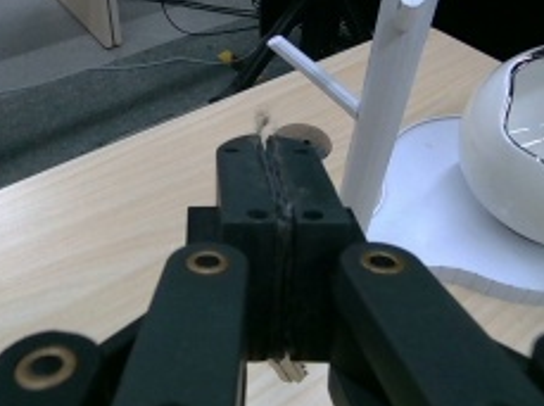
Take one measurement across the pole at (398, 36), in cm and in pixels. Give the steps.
Actual span ≈ 2.0 cm
Opposite edges: (377, 30), (424, 44)
Span in the image = sqrt((424 - 377)^2 + (44 - 30)^2) = 49 px
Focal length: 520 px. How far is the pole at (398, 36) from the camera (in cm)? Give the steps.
Depth = focal length * actual span / span in the image = 520 * 2.0 / 49 = 21.2 cm
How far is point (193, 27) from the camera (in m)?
1.86
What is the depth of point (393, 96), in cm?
22.4
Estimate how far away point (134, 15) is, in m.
1.92
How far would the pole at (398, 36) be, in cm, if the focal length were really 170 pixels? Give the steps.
Depth = focal length * actual span / span in the image = 170 * 2.0 / 49 = 6.9 cm
